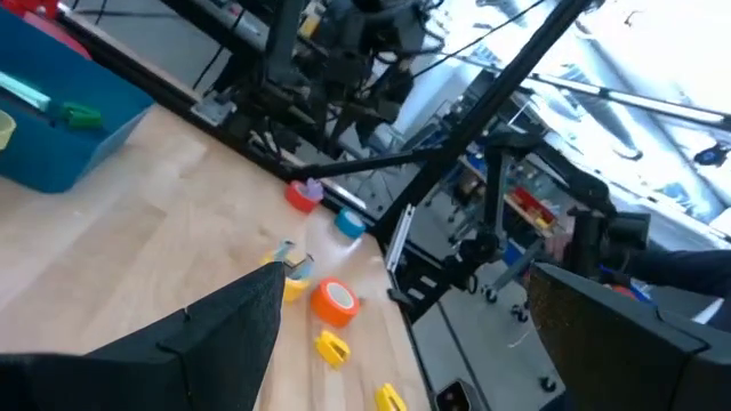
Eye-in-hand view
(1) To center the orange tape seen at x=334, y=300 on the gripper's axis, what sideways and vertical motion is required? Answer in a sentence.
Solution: The alignment correction needed for the orange tape seen at x=334, y=300 in the end effector's frame is 5.4 centimetres left and 20.6 centimetres down.
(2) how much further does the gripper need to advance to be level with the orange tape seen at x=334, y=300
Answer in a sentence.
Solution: For the fingertips to be even with the orange tape seen at x=334, y=300, the arm must advance 29.4 centimetres.
